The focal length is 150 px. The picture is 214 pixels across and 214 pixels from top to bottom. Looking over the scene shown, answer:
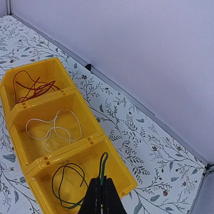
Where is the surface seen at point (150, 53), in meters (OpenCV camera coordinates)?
(0.112, -0.138, 0.367)

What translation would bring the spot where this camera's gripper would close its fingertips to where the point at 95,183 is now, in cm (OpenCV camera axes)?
(-0.3, -0.6, -1.0)

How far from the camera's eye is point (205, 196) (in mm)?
356

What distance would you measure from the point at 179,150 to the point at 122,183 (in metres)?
0.238

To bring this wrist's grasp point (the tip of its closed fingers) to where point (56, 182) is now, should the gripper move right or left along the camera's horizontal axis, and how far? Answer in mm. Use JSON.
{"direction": "left", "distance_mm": 100}

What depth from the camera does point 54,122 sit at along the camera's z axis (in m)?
0.348

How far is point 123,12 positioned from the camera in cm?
33.6

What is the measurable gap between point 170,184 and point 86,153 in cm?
24.2

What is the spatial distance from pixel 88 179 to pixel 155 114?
0.295 m

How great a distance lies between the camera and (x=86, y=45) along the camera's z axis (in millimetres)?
483

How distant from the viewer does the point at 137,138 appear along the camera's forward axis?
399 mm

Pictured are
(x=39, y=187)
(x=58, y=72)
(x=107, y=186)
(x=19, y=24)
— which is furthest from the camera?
(x=19, y=24)

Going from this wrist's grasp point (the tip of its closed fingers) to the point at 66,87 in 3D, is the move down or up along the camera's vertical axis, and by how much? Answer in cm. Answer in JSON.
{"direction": "up", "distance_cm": 9.9}

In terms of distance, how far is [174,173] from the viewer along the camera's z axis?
368 mm

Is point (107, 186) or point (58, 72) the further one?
point (58, 72)

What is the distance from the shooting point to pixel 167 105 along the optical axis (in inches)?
16.97

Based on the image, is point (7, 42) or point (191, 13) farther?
point (7, 42)

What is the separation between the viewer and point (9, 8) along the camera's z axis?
59.4cm

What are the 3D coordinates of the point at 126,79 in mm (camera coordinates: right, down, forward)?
(60, -86, 470)

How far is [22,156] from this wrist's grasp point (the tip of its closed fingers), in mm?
228

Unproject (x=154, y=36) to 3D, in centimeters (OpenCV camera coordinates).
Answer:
(11.6, -17.1, 33.2)

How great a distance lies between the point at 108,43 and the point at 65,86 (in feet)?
0.616

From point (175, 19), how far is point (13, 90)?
43.1cm

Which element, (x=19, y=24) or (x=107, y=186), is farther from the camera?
(x=19, y=24)

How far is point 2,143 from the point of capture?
287mm

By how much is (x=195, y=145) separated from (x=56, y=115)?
17.23 inches

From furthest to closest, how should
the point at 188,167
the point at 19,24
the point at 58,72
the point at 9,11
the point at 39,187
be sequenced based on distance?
the point at 9,11 → the point at 19,24 → the point at 188,167 → the point at 58,72 → the point at 39,187
